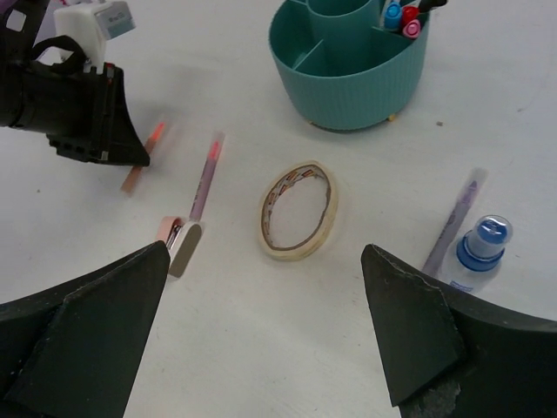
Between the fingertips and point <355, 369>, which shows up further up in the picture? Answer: The fingertips.
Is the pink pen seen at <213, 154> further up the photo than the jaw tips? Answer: Yes.
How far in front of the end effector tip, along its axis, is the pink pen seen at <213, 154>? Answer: About 0.234 m.
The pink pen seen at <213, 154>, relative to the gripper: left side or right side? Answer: Left.
